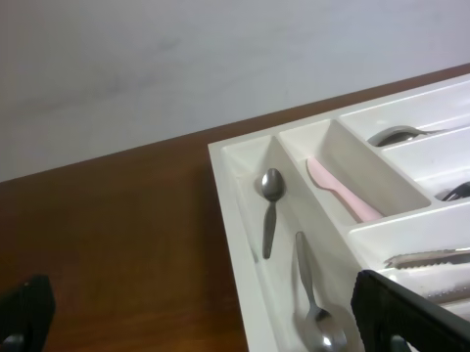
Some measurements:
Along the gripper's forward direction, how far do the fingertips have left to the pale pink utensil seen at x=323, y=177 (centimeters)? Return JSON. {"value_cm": 27.7}
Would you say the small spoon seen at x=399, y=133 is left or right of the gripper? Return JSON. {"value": "right"}
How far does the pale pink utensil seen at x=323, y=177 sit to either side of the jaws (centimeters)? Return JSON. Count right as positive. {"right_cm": 14.4}
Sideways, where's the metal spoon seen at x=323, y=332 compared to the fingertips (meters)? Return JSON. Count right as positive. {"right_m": 0.089}
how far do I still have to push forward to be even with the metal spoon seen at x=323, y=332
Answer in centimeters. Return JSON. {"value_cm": 9.0}
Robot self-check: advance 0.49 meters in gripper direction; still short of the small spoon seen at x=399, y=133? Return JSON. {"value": false}
